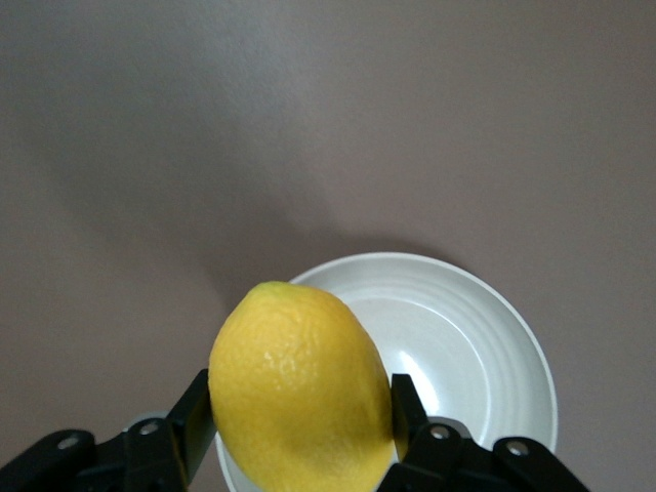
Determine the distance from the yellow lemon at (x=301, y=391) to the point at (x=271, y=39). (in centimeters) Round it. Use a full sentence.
The 3D distance between the yellow lemon at (x=301, y=391) and the point at (x=271, y=39) comes to 22 cm.
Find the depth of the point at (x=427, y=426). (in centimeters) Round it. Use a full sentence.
In camera coordinates, the point at (x=427, y=426) has a depth of 12 cm.
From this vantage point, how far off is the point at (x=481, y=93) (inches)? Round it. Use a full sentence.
Relative to the camera, the point at (x=481, y=93) sits at a depth of 10 in.
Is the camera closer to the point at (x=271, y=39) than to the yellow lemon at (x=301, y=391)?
No.
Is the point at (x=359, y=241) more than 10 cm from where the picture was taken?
Yes.
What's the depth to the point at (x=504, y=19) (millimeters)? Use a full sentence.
The depth of the point at (x=504, y=19) is 248 mm.
